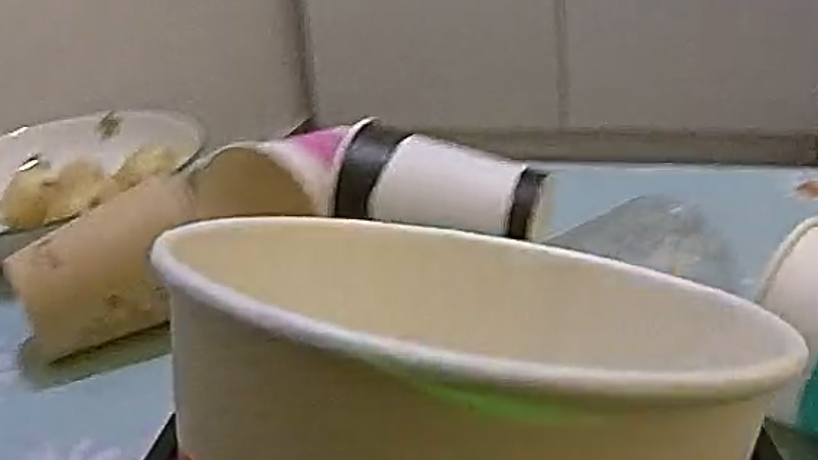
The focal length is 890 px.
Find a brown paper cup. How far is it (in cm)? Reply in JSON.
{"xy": [84, 280], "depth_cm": 35.4}
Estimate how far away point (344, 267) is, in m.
0.13
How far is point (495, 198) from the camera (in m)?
0.38
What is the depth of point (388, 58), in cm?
172.2
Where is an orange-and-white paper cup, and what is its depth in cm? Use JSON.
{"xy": [460, 456], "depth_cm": 6.8}
